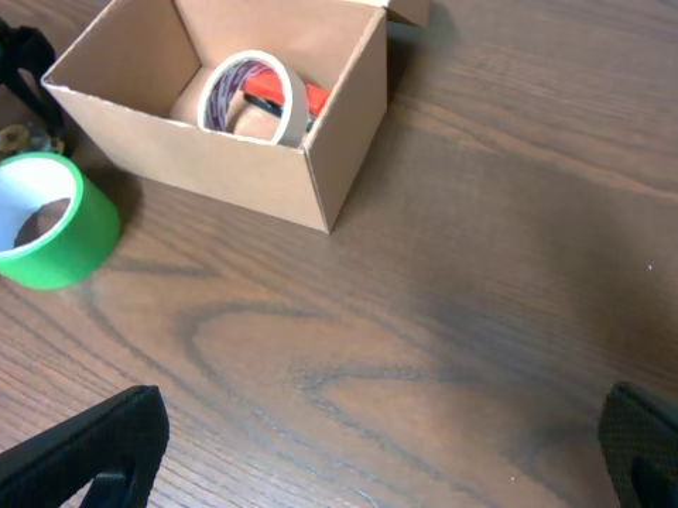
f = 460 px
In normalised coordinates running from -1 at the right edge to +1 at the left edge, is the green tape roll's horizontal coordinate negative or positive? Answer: positive
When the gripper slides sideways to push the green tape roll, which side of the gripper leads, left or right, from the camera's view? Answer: left
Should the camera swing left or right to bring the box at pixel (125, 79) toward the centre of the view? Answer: left
